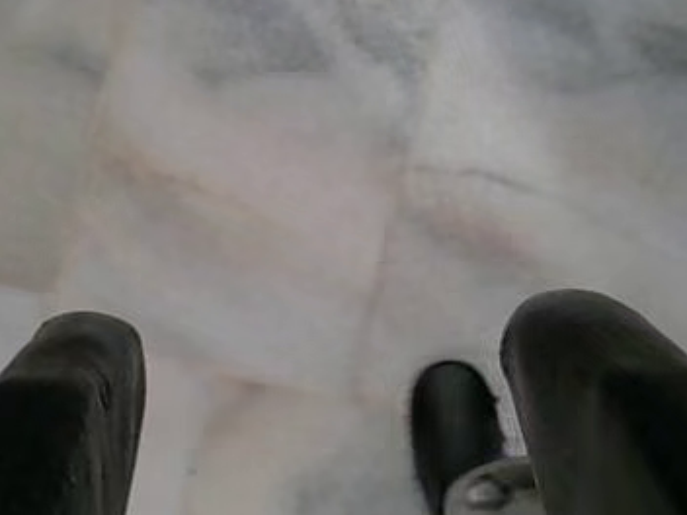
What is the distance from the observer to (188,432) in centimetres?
63.1

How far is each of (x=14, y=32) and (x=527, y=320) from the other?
67.5 centimetres

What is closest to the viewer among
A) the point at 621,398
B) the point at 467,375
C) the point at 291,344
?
the point at 621,398

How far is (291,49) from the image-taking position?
2.161 feet

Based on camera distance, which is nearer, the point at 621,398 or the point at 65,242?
the point at 621,398

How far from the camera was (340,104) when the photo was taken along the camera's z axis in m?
0.654

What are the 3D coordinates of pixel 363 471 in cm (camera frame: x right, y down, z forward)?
(1.6, 16.8, 62.5)

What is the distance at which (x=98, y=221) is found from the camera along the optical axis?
0.651 metres

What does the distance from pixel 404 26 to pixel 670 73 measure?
210mm

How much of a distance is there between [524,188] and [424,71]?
0.123 m

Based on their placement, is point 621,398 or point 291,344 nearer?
point 621,398

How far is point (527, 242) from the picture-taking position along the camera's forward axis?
0.641 metres

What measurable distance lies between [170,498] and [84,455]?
1.974 feet

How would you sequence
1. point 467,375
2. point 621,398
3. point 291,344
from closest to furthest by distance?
point 621,398, point 467,375, point 291,344

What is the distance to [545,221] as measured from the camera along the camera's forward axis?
25.31 inches

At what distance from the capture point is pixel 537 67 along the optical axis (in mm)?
655

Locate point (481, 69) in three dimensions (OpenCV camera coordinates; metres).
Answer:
(0.109, -0.149, 0.655)

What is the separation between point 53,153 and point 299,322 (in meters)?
0.253

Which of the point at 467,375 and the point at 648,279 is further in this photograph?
the point at 648,279

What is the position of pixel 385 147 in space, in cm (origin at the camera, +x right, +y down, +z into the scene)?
(3.3, -8.8, 64.9)

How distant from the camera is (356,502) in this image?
623 millimetres

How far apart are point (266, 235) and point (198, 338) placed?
0.329ft

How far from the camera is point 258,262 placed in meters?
0.642
